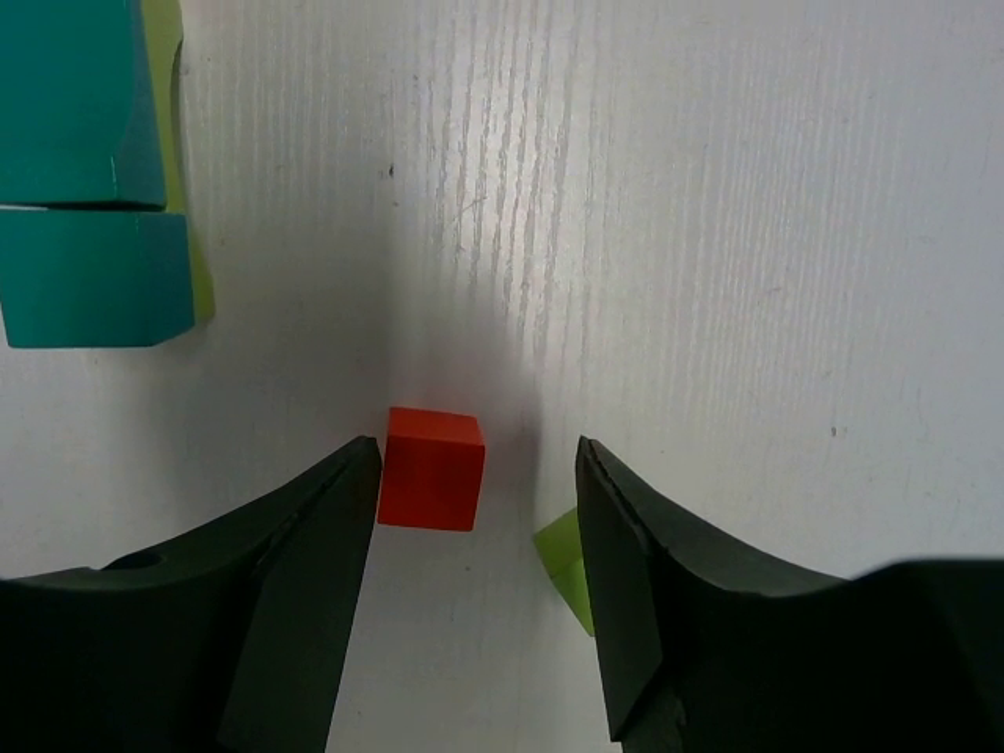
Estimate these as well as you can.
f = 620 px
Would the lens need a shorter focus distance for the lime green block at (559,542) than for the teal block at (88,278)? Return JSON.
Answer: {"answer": "no"}
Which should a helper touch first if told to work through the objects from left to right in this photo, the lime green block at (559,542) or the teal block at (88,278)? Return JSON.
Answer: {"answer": "the teal block"}
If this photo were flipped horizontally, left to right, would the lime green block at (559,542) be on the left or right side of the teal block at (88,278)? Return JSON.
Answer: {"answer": "left"}
